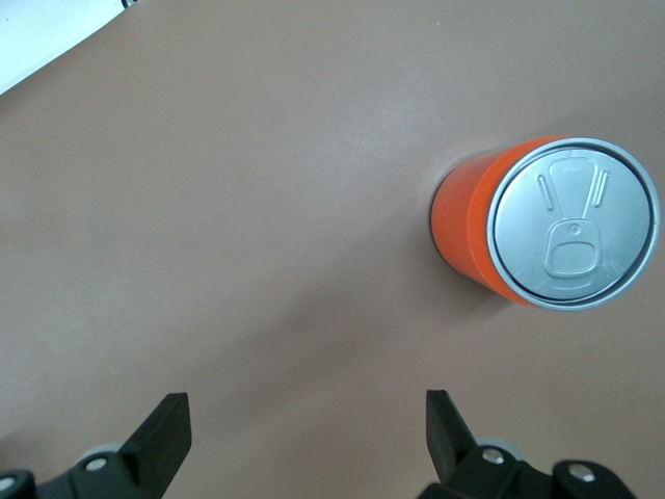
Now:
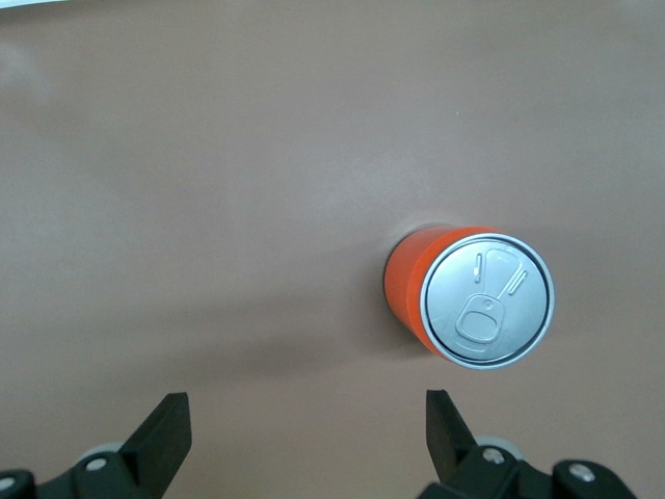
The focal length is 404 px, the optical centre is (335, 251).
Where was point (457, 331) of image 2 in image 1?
[549, 273]
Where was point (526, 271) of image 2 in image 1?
[606, 171]
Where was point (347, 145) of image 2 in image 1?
[333, 116]
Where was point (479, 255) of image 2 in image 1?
[540, 176]
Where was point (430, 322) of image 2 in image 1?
[513, 276]
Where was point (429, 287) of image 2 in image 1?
[496, 236]
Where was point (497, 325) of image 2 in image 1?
[595, 249]
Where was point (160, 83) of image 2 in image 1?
[114, 143]
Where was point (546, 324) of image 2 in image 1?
[656, 223]
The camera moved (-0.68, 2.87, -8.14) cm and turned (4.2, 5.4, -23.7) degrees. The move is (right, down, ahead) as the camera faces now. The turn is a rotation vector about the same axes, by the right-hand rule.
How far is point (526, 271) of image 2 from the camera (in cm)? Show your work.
Same point in image 1: (606, 171)
Lens distortion: small
With the camera's turn undone = (606, 171) rotated by (-4.2, -5.4, 23.7) degrees = (557, 305)
Parallax in y = 305 - 271 = 34 px
Pixels from centre = 305 - 251 = 54 px
Depth = (focal length * move down - pixels from centre * move ahead) / parallax = (404 * 2.87 - 54 * (-8.14)) / 34 = (1159.48 - (-439.56)) / 34 = 1599.04 / 34 = 47.0 cm
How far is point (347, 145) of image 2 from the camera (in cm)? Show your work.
Same point in image 1: (333, 116)
Lens distortion: small
With the camera's turn undone = (333, 116) rotated by (-4.2, -5.4, 23.7) degrees = (344, 150)
Parallax in y = 150 - 145 = 5 px, too small to triangulate
Depth: about 65.5 cm
